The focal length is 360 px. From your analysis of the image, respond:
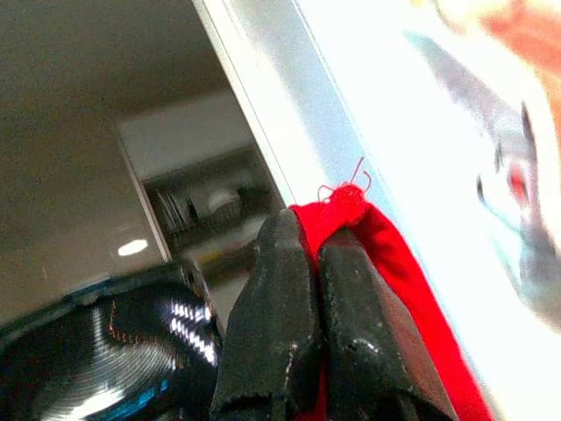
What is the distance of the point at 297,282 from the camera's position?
0.06m

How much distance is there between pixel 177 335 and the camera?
873 mm

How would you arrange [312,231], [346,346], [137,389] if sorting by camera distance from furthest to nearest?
1. [137,389]
2. [312,231]
3. [346,346]

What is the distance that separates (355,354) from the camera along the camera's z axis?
0.06m

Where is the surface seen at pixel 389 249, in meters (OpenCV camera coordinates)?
(0.029, 0.012, 0.092)

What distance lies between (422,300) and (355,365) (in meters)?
0.04

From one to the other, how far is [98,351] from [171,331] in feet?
0.54

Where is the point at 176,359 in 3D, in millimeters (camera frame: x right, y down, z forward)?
(-241, 368, 844)

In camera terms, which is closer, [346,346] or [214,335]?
[346,346]

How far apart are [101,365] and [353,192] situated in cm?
91.8

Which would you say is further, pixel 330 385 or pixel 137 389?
pixel 137 389

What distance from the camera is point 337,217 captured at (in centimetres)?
8.4

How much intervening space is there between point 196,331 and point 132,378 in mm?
171

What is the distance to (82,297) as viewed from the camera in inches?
33.73

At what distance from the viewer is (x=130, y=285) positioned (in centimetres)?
89.9

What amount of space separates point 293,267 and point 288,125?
1.300 ft

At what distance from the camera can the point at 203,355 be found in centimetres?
86.0

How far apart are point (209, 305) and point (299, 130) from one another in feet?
2.15

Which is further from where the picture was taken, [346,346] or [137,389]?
[137,389]

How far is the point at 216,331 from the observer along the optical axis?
2.973ft

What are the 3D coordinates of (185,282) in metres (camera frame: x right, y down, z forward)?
(-0.247, 0.209, 0.949)

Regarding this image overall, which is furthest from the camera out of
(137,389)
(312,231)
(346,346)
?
(137,389)

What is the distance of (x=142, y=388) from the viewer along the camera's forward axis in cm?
80.5
